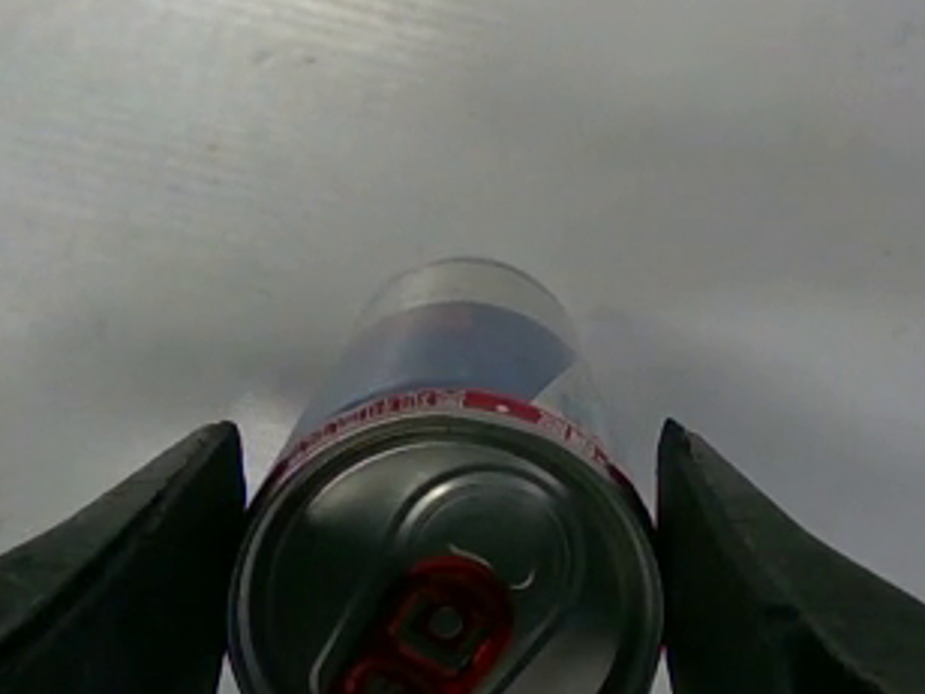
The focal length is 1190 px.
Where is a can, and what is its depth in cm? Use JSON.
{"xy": [448, 608], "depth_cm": 12.4}
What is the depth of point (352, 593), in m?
0.126
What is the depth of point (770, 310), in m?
0.363
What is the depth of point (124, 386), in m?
0.383
